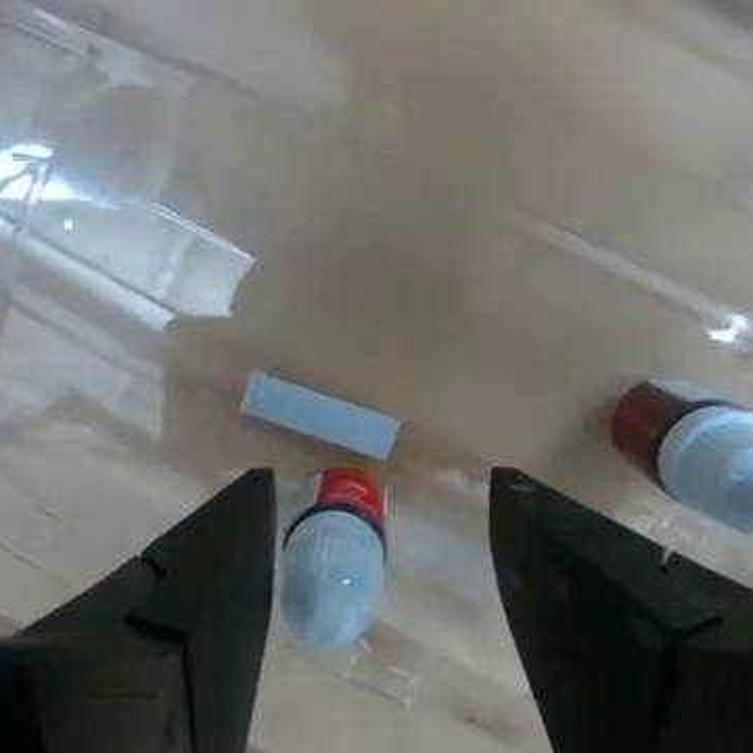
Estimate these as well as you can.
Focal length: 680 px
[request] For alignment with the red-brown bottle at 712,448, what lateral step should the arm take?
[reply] Roughly 1.9 inches right for the red-brown bottle at 712,448.
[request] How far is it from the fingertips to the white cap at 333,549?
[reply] Close to 0.5 inches.
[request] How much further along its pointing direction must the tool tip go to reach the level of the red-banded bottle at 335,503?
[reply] Something like 0.3 inches.
